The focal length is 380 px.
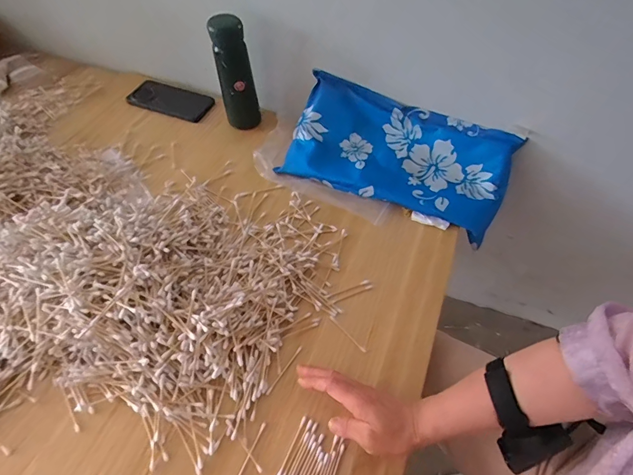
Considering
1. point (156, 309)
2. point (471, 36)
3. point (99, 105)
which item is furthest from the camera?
point (99, 105)

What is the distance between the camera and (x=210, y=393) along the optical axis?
46.4 cm

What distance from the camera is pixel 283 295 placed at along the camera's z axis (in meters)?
0.517

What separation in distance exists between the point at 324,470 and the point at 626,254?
22.45 inches

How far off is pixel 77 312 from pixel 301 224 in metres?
0.300

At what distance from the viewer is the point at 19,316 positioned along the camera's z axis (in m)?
0.481

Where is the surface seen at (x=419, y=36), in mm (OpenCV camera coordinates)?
(137, -265, 489)

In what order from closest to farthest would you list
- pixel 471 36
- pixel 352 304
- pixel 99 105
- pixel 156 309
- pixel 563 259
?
pixel 471 36 → pixel 156 309 → pixel 352 304 → pixel 563 259 → pixel 99 105

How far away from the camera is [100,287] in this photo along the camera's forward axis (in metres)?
0.477

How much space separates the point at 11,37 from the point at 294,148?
28.11 inches

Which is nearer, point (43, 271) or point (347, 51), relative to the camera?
point (43, 271)

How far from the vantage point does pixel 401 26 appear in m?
0.498

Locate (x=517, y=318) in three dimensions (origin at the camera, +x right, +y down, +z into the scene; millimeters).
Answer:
(496, 199, 892)

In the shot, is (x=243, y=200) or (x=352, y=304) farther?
(x=243, y=200)

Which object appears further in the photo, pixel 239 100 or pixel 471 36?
pixel 239 100

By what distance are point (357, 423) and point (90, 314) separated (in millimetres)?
329

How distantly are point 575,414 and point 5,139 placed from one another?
852 millimetres

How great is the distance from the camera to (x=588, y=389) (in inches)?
12.00

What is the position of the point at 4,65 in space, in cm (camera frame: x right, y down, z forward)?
(-60.7, -33.9, 81.4)

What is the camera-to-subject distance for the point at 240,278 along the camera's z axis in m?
0.540

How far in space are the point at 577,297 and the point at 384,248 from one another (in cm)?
47.4

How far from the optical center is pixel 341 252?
565mm

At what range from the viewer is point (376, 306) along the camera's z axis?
1.703ft
